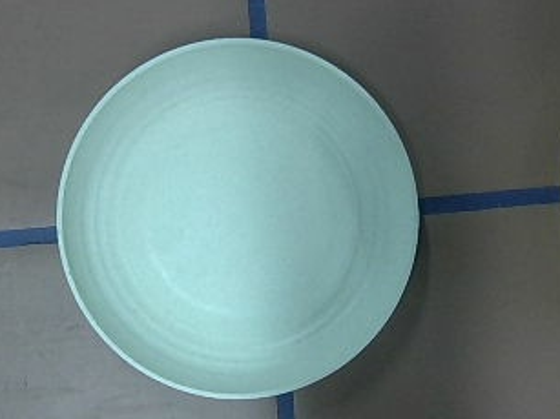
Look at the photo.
Operator: What is the depth value of point <305, 0>?
Robot: It's roughly 49.3cm from the lens.
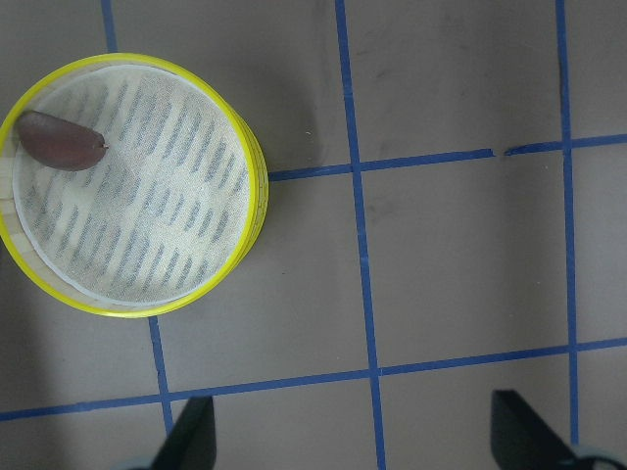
Operator: What is the depth value of point <144, 16>?
Robot: It's roughly 47.0cm from the lens.
